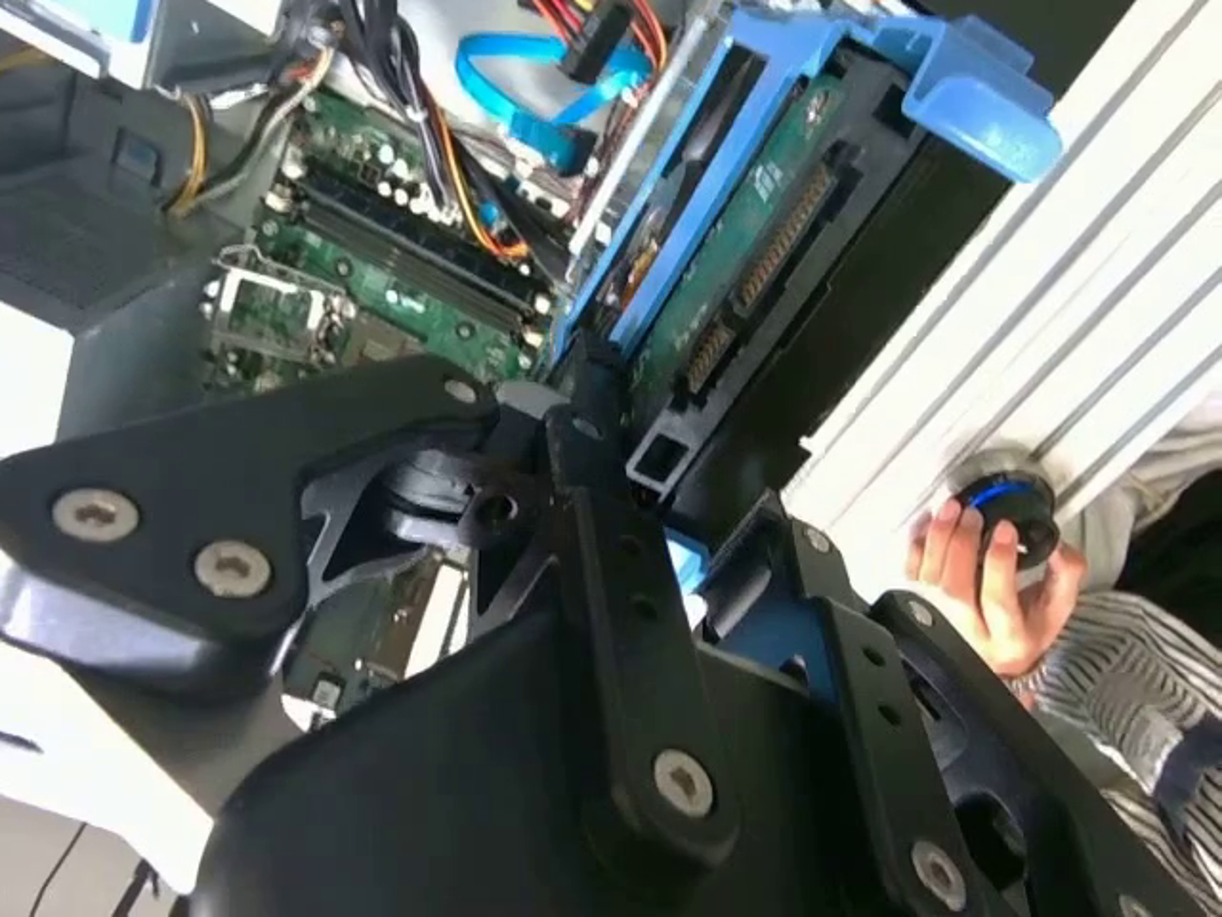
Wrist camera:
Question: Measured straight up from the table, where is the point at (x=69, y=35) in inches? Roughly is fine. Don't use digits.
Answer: Six inches.

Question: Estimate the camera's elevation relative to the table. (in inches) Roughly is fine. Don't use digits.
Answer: Seventeen inches.

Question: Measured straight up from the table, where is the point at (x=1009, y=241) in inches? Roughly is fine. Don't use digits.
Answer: Zero inches.

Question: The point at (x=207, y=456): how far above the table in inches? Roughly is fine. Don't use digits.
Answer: Fourteen inches.

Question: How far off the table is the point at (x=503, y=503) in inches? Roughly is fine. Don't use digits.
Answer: Thirteen inches.

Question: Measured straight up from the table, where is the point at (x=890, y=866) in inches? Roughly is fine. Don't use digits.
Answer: Fifteen inches.

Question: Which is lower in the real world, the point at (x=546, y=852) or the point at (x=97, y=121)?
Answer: The point at (x=97, y=121).

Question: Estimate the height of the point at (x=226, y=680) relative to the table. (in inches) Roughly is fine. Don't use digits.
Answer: Fifteen inches.

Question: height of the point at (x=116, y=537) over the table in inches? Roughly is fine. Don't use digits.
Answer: Fifteen inches.

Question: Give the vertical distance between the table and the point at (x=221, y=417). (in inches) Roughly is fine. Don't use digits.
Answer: Fourteen inches.

